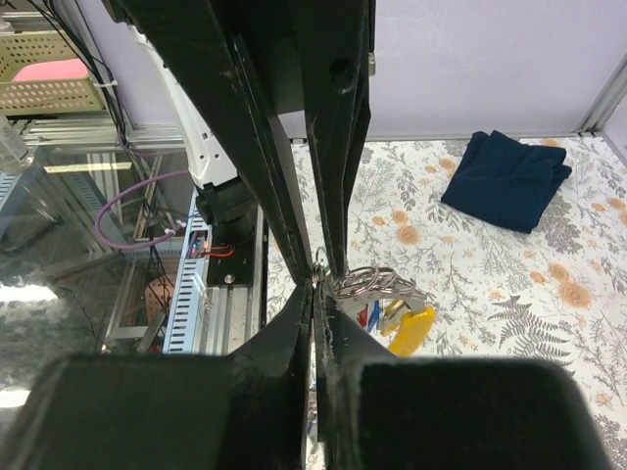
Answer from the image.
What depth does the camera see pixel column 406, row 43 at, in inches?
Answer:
27.8
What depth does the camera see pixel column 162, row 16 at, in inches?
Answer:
3.7
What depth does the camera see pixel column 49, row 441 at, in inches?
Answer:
1.2
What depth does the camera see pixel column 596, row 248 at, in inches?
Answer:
24.8
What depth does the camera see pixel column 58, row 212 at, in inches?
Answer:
26.6
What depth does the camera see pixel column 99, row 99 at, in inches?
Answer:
32.1
